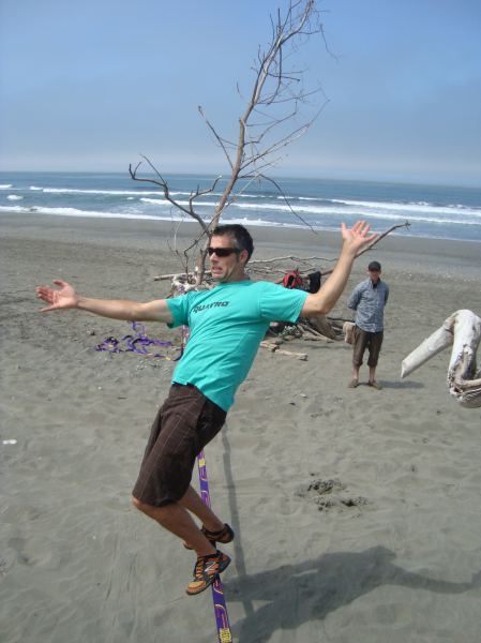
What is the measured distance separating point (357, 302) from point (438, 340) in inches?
185

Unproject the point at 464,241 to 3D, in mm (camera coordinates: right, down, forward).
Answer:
(10784, -3844, 26375)

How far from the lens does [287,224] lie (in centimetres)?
3039

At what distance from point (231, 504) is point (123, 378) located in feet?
9.98

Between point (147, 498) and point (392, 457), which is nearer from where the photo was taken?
point (147, 498)

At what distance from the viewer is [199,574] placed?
3031mm

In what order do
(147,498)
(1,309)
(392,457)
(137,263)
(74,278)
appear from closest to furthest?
1. (147,498)
2. (392,457)
3. (1,309)
4. (74,278)
5. (137,263)

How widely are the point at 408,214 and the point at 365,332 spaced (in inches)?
1361

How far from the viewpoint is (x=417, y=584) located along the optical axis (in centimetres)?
336

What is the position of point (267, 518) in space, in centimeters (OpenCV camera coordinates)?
(20, 147, 410)

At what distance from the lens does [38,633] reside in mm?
2973

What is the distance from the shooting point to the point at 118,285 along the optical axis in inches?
481

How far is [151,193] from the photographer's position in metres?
53.7

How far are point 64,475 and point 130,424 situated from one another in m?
1.10

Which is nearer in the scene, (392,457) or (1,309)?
(392,457)

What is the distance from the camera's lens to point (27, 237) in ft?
67.6

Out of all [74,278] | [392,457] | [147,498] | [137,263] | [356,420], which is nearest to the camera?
[147,498]

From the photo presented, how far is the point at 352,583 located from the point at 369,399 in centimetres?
358

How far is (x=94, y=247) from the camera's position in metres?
18.9

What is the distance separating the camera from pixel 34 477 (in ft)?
14.7

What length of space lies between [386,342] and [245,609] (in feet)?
22.4

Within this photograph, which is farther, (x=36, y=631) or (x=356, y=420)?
(x=356, y=420)

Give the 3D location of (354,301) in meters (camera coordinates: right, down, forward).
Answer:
(1.55, -0.27, 7.46)
